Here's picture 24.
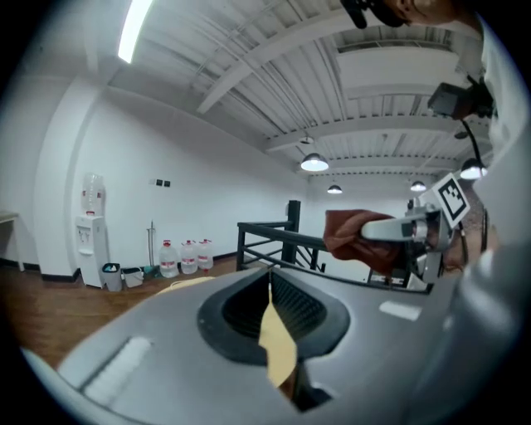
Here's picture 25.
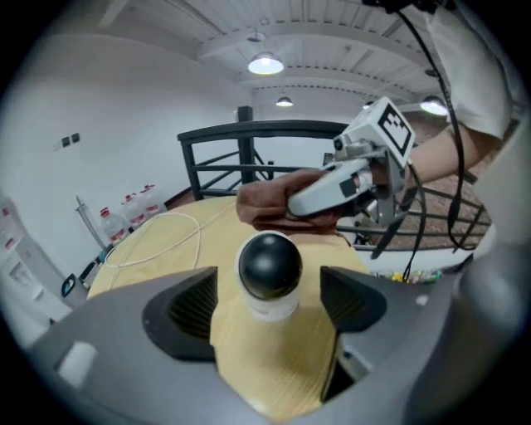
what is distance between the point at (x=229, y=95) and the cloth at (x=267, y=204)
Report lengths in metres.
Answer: Roughly 3.97m
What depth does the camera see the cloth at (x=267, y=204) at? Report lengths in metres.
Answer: Roughly 0.15m
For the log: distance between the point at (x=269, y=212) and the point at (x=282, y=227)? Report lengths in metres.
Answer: Roughly 0.03m
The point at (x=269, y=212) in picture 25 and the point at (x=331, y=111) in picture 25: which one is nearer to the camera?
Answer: The point at (x=269, y=212) in picture 25
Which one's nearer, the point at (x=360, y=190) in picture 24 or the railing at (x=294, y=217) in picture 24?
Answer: The railing at (x=294, y=217) in picture 24
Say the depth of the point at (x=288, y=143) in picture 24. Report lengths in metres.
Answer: Roughly 2.58m
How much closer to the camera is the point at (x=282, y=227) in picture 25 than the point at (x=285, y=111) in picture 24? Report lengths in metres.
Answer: 1.74m
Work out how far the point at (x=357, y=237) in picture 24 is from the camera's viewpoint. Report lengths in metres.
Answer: Roughly 0.18m
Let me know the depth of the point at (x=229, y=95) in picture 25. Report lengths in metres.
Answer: Roughly 2.57m
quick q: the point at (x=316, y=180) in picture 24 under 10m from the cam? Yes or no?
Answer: Yes
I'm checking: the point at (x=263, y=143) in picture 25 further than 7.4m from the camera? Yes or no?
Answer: No
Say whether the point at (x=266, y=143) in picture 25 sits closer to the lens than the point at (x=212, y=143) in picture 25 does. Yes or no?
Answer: No
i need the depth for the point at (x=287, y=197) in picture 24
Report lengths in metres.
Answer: Roughly 4.07m
